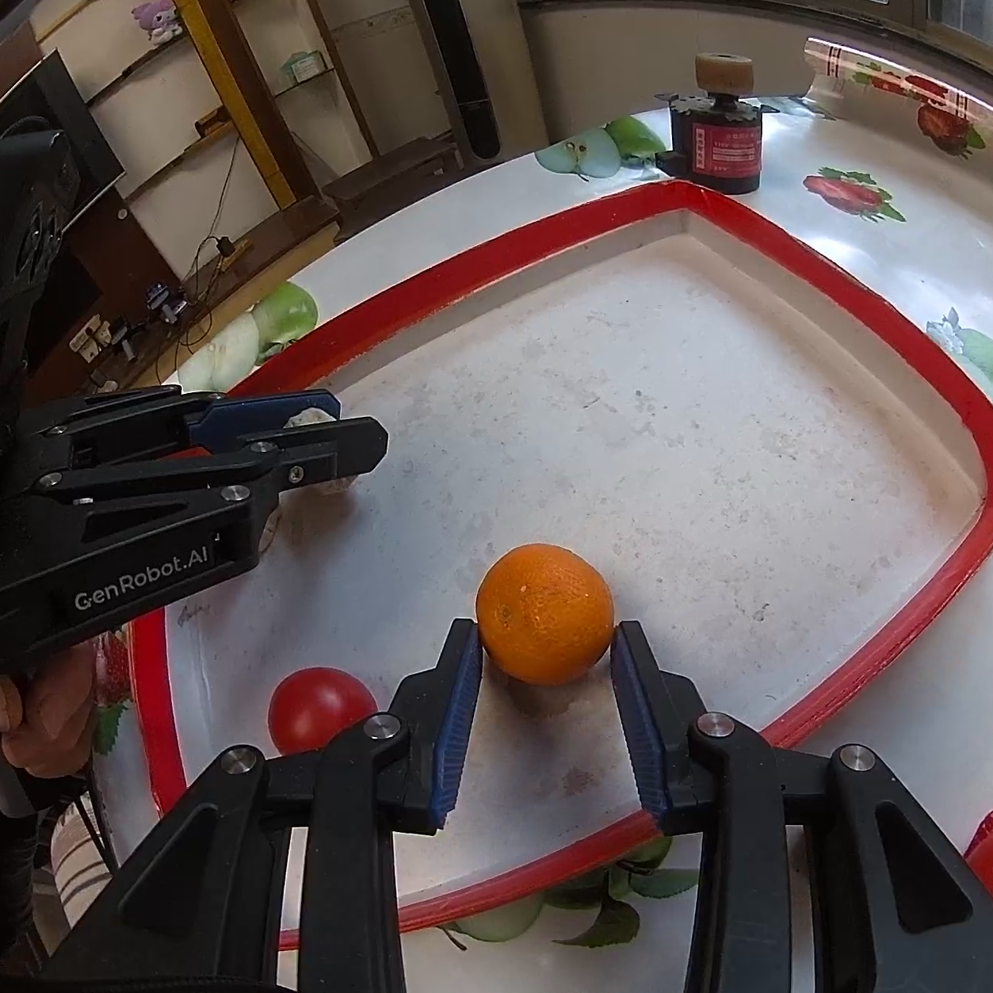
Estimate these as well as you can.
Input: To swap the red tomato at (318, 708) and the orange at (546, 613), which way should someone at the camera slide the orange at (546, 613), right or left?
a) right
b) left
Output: b) left
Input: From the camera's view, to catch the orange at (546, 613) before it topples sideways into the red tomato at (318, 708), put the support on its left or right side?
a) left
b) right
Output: a) left
